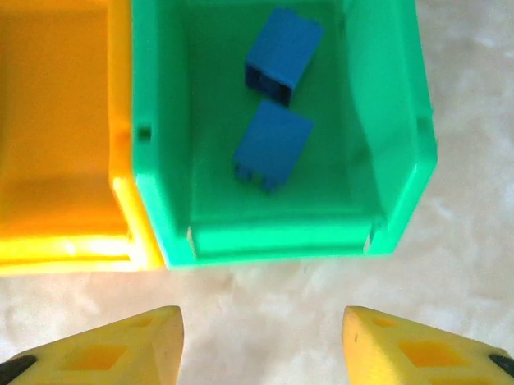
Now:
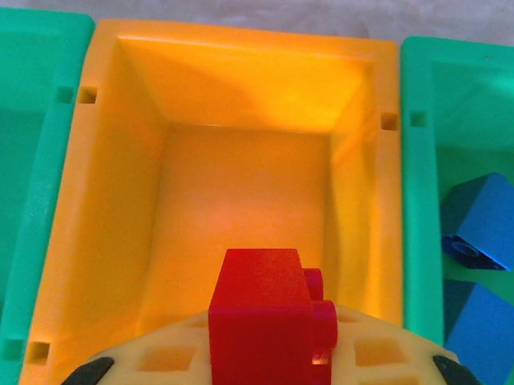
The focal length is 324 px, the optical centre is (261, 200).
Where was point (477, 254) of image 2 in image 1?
[277, 85]
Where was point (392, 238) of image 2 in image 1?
[118, 33]
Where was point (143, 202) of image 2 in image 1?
out of view
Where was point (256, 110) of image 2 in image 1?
out of view
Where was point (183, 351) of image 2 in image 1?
on the gripper
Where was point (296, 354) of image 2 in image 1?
on the gripper
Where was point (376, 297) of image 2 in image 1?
[110, 83]
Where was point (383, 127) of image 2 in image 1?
out of view
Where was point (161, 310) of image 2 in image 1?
[18, 178]
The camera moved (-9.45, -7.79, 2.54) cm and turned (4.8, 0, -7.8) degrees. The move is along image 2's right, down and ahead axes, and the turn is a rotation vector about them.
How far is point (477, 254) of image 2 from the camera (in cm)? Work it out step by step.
Same point in image 1: (277, 85)
Lens distortion: small
With the camera's turn undone = (277, 85) rotated by (-4.8, 0, 7.8) degrees = (290, 118)
Disparity in x = 290 - 477 = -187 px
Pixels from centre = 290 - 261 = 29 px
Depth = (focal length * move right - pixels from centre * move ahead) / disparity = (324 * (-9.45) - 29 * 2.54) / (-187) = (-3061.8 - 73.66) / (-187) = -3135.46 / (-187) = 16.8 cm
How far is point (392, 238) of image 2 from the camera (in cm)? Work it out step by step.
Same point in image 1: (118, 33)
Lens distortion: small
With the camera's turn undone = (118, 33) rotated by (-4.8, 0, 7.8) degrees = (145, 49)
Disparity in x = 145 - 392 = -247 px
Pixels from centre = 145 - 261 = -116 px
Depth = (focal length * move right - pixels from centre * move ahead) / disparity = (324 * (-9.45) - (-116) * 2.54) / (-247) = (-3061.8 - (-294.64)) / (-247) = -2767.16 / (-247) = 11.2 cm
